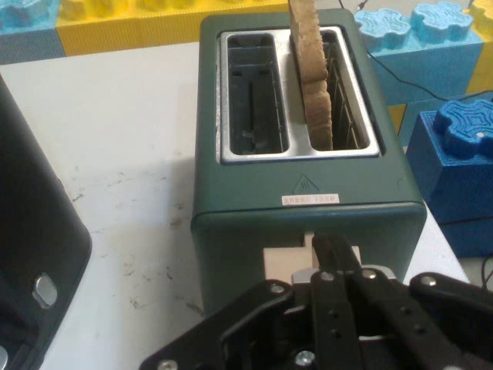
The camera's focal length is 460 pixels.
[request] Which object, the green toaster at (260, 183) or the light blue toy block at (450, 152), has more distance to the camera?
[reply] It's the light blue toy block.
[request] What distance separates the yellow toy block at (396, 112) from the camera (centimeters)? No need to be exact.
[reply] Maybe 118 cm.
